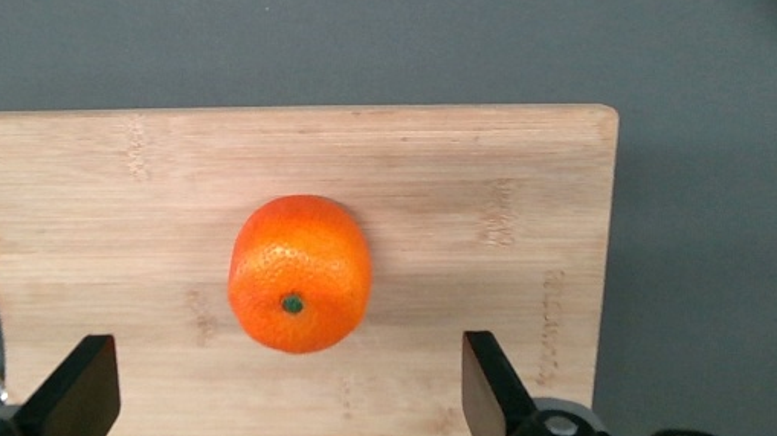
### Which side of the image, right or left, is farther from the board seen at (109, 214)?
right

### If the image centre were the origin and the x-axis pointed right, would the board seen at (109, 214)'s x value be positive or negative?
negative

